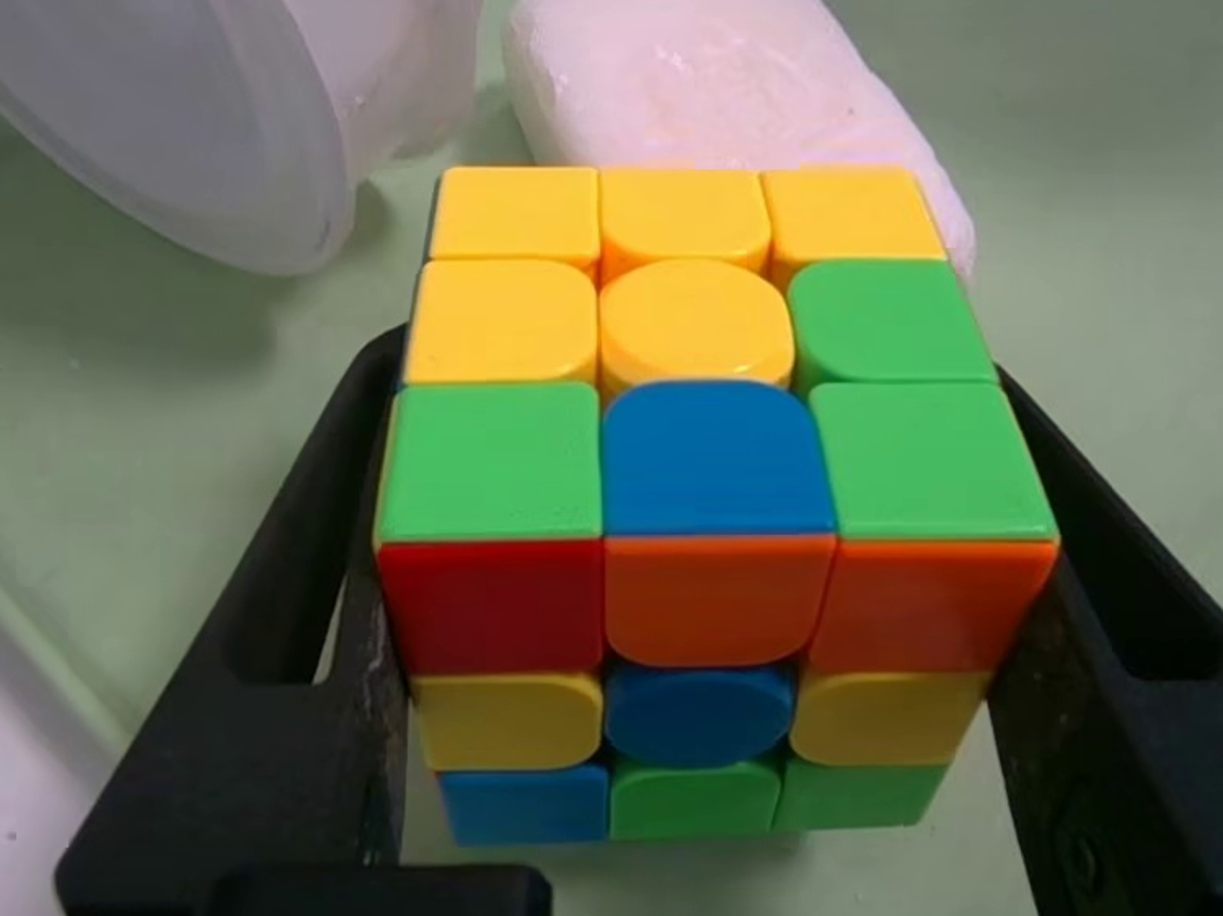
### How wide does the multicoloured cube measure? (in metres) Roughly is fine.
Close to 0.06 m.

### Which one is farther, camera-wise: the multicoloured cube or the white soap block?
The farther one is the white soap block.

